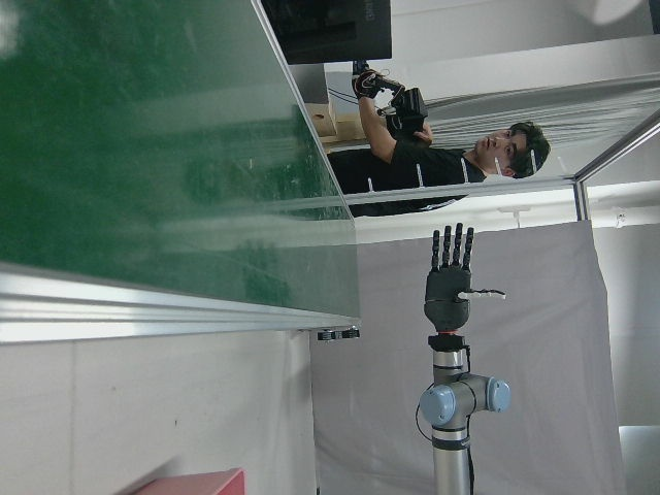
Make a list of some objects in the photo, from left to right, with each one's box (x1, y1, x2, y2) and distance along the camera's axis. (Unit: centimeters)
black monitor: [262, 0, 392, 64], 107.9 cm
grey curtain: [311, 222, 625, 495], 149.0 cm

